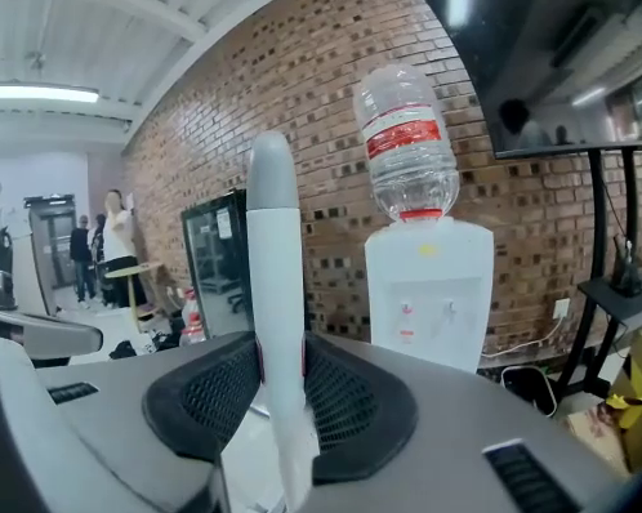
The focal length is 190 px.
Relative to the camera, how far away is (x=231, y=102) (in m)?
0.96

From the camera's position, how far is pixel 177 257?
1553 millimetres

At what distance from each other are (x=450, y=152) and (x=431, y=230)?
22.5cm

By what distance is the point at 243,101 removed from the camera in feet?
3.04

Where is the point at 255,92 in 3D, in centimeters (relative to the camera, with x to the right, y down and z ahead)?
(-36.1, -98.8, 88.5)

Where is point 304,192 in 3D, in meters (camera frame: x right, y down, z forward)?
(-0.077, -0.322, 0.950)

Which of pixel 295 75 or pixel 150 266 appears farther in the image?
pixel 150 266

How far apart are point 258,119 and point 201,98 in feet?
2.27

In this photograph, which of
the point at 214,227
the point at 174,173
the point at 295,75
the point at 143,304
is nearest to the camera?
the point at 214,227

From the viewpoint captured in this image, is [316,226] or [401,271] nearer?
[401,271]

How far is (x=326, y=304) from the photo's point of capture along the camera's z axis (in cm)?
106.4

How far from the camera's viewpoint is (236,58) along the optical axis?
0.85 meters

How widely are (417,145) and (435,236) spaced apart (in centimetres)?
22.6

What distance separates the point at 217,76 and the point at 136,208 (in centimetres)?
202.5

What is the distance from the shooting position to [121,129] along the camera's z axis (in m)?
1.57

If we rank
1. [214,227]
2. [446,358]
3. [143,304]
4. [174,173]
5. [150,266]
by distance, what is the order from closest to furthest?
[446,358] < [214,227] < [174,173] < [150,266] < [143,304]

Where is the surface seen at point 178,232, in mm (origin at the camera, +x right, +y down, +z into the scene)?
(-1275, -188, 1462)

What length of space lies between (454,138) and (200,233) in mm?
1131

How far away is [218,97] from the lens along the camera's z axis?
0.98m

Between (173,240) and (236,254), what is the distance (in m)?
1.41

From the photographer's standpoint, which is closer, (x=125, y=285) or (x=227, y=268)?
(x=227, y=268)

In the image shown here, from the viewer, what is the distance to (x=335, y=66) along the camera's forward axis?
28.01 inches

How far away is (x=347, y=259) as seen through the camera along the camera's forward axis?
3.148 feet
